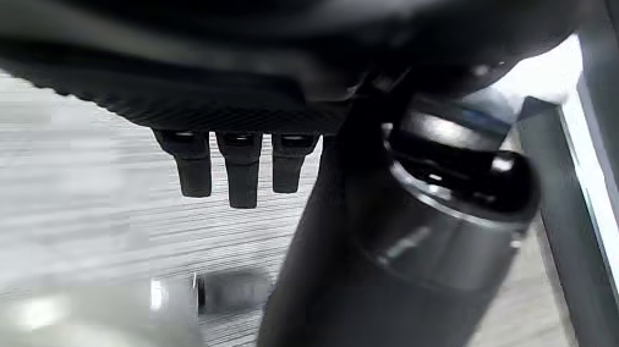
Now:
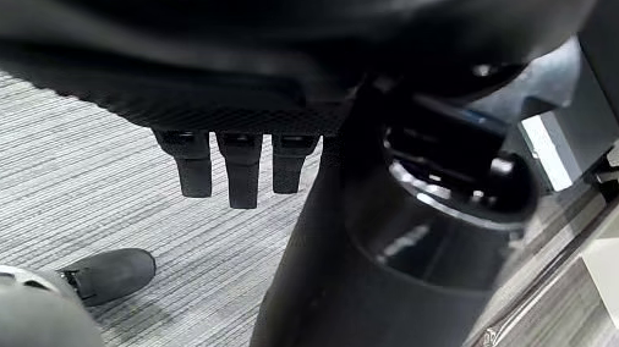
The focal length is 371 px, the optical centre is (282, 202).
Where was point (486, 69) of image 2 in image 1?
on the gripper
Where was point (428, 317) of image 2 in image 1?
on the gripper
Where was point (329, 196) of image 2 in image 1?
on the gripper
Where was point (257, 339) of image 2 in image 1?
on the gripper
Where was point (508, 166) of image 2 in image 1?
on the gripper
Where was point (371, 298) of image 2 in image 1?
on the gripper
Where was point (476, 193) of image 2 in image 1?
on the gripper
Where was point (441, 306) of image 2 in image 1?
on the gripper
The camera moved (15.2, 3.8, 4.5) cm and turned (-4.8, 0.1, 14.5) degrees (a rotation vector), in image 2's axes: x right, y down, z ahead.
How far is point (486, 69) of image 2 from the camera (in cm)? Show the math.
Match in image 1: it moves with the camera, so can't triangulate
Estimated depth: about 5.5 cm
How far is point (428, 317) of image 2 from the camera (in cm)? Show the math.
Match in image 1: it moves with the camera, so can't triangulate
Estimated depth: about 6.0 cm
